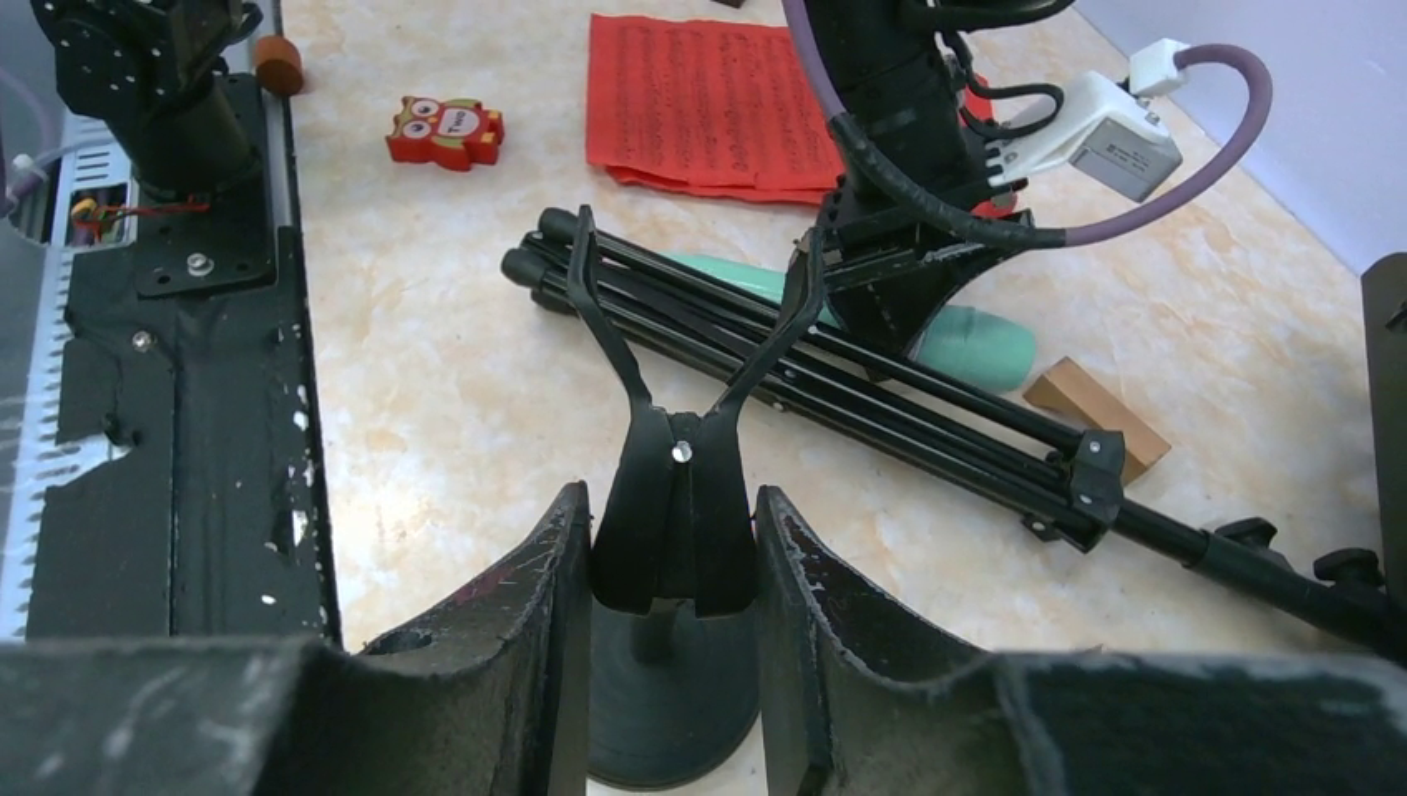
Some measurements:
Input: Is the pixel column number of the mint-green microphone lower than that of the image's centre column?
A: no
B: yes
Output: A
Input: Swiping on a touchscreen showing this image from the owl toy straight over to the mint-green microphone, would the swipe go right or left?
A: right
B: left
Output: A
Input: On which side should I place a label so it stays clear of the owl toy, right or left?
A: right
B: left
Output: A
